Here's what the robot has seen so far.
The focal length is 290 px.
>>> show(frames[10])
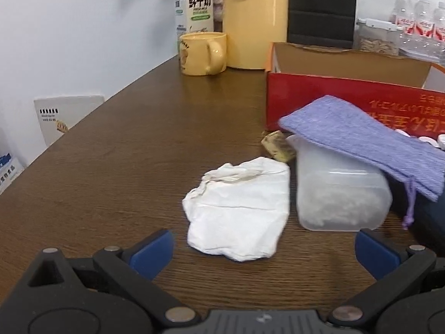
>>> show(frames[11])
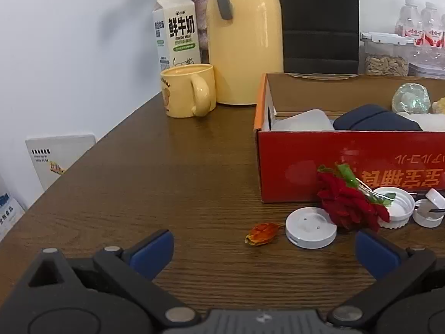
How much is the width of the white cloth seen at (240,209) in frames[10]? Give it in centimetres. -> Approx. 8.0 cm.
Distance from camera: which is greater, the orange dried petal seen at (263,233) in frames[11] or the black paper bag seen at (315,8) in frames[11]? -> The black paper bag.
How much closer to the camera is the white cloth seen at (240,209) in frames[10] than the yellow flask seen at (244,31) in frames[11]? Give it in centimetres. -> 24.0 cm.
